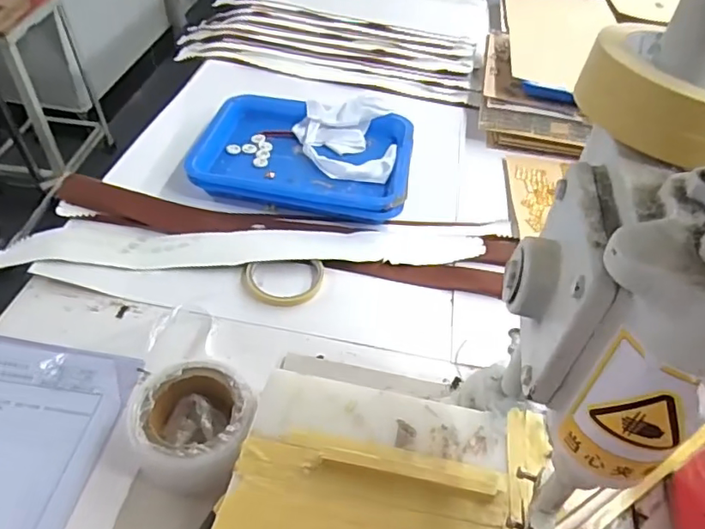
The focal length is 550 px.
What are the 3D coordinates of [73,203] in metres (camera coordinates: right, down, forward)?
(-0.324, -0.071, 0.639)

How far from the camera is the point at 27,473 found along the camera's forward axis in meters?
0.451

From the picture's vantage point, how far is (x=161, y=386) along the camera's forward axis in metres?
0.468

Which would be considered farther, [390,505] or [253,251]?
[253,251]

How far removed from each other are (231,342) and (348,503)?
221 millimetres

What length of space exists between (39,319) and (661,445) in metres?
0.554

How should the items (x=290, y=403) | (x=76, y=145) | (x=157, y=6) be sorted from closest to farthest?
(x=290, y=403), (x=76, y=145), (x=157, y=6)

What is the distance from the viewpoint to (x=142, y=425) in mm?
442

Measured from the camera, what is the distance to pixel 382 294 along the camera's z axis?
2.041 feet

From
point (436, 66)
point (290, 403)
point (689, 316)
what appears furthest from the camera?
point (436, 66)

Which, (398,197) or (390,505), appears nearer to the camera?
(390,505)

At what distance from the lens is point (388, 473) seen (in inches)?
16.07

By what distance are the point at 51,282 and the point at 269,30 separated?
26.73 inches

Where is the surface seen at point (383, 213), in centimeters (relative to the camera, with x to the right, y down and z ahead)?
(3.9, -6.3, 68.1)

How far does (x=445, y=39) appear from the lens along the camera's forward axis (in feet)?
3.538

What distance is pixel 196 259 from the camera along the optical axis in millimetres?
625

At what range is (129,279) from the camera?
59.6 centimetres

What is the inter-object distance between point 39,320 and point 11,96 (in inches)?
43.71

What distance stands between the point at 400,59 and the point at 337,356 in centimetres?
66.0

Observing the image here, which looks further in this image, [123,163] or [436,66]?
[436,66]

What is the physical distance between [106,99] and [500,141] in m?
1.460

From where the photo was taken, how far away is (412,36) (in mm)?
1087

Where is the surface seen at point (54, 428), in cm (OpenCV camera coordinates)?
(-25.9, 14.3, 47.8)
